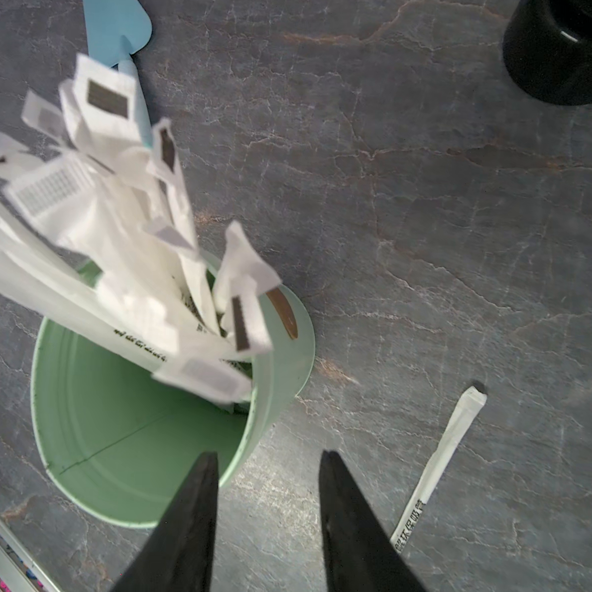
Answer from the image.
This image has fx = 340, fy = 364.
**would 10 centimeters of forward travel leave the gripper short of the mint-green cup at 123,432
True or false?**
false

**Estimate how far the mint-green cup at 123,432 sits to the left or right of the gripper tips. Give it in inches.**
left by 3.0 inches

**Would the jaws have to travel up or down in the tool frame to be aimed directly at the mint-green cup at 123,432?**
down

